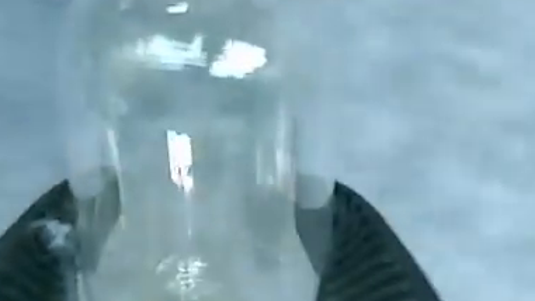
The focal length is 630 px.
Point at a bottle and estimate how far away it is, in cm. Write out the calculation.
Pixel: (170, 58)
Edge pixels: (93, 126), (292, 117)
Span in pixels = √((292 − 93)² + (126 − 117)²) = 199 px
Actual span ≈ 3.6 cm
Distance = focal length × actual span / span in pixels = 630 × 3.6 / 199 = 11.4 cm
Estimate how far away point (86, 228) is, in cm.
10.6
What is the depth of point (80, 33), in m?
0.112
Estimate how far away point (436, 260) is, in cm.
13.1
